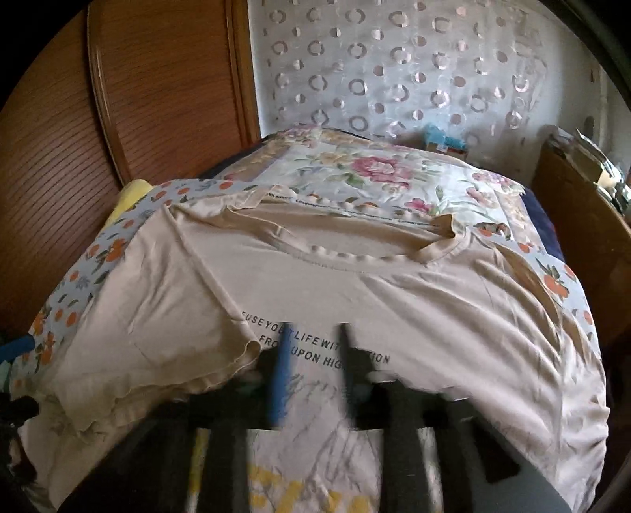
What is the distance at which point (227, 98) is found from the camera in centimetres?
86.8

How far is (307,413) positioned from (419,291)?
0.12 meters

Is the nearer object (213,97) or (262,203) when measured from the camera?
(262,203)

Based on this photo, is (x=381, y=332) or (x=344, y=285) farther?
(x=344, y=285)

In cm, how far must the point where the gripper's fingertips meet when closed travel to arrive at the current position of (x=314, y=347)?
2.1

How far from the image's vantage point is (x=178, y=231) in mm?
227

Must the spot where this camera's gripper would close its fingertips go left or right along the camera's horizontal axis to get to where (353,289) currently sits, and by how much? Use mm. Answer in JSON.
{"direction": "right", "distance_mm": 27}

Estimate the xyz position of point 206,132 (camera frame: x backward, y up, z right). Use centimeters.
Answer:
(-84.8, 58.7, -46.6)

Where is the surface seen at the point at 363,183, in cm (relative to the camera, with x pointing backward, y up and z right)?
(-81.4, 30.3, 17.0)

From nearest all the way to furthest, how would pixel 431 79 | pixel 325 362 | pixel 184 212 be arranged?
pixel 325 362, pixel 184 212, pixel 431 79

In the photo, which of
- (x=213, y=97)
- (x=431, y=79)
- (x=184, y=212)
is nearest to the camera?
(x=184, y=212)

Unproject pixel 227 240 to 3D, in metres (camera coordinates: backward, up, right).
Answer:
(-0.219, 0.027, -0.083)

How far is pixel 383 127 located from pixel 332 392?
6.300ft

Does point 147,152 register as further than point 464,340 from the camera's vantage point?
Yes

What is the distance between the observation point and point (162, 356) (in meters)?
0.14

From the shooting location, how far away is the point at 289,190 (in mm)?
275

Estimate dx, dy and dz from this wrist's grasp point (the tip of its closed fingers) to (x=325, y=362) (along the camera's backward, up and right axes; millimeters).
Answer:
(-10, -20, 5)

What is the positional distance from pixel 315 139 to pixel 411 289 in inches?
45.16

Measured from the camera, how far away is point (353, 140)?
1.12 meters

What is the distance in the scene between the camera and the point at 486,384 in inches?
4.57

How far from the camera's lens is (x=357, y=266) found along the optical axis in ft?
0.62

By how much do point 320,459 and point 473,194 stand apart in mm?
995

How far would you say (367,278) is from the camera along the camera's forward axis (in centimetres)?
18.2

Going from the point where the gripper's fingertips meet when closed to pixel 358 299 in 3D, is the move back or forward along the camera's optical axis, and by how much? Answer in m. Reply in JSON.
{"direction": "forward", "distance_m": 0.041}

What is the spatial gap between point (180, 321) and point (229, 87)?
1.16 m

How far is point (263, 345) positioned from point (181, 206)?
0.20 meters

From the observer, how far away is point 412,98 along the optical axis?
1333 mm
